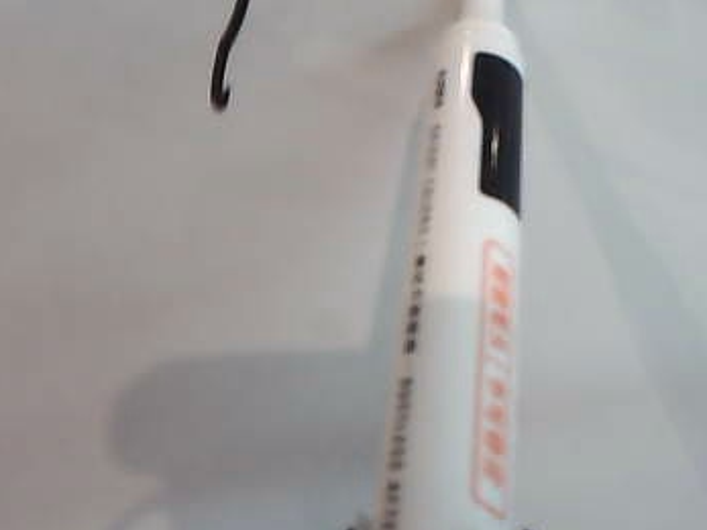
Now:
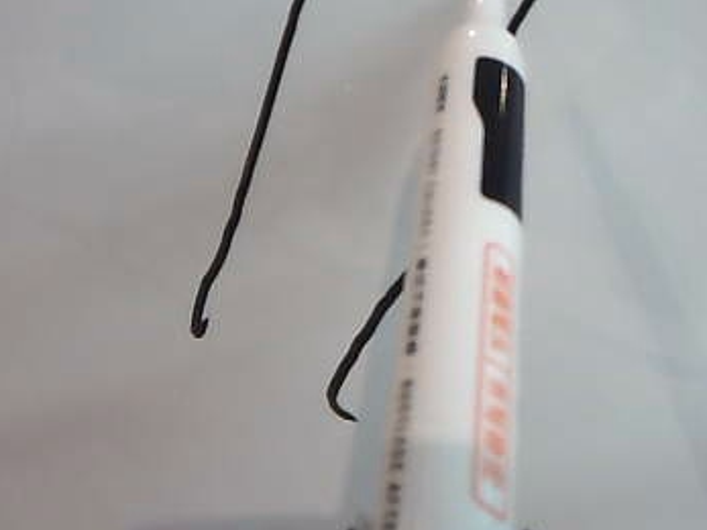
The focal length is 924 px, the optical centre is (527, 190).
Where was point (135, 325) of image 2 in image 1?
[123, 91]
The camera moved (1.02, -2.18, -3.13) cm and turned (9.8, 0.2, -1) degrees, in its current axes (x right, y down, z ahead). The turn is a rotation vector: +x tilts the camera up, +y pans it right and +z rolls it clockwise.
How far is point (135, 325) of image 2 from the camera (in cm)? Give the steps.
Match in image 1: (123, 91)
Lens distortion: small
With the camera's turn undone = (123, 91) rotated by (-9.8, -0.2, 1) degrees = (121, 242)
Parallax in y = 242 − 325 = -83 px
Pixels from centre = 242 − 190 = 52 px
Depth = (focal length × move down − pixels from centre × move ahead) / parallax = (924 × (-2.18) − 52 × (-3.13)) / (-83) = (-2014.32 − (-162.76)) / (-83) = -1851.56 / (-83) = 22.3 cm
